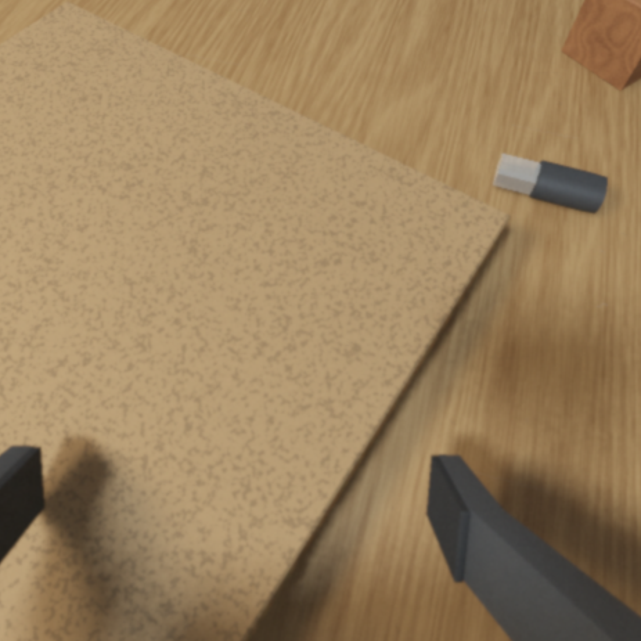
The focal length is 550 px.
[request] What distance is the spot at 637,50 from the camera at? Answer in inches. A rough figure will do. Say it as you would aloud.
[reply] ten inches
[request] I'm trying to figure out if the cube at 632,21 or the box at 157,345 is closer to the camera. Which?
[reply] the box
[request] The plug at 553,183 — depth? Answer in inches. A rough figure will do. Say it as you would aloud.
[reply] eight inches
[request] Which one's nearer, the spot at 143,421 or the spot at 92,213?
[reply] the spot at 143,421
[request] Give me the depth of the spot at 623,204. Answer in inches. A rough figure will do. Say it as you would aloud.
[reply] nine inches
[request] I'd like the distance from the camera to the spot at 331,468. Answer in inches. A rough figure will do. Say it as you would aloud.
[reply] six inches
